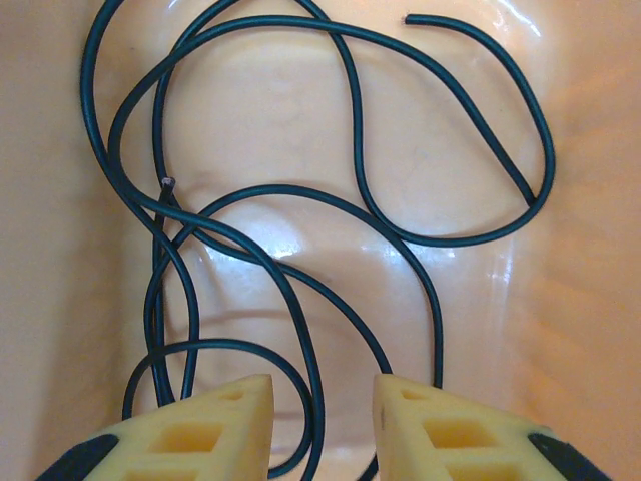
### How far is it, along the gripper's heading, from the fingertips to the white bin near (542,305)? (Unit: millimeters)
Approximately 45 millimeters

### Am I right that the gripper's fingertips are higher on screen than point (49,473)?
Yes

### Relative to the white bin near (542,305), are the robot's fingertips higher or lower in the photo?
Lower

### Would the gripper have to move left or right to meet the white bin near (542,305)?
Right

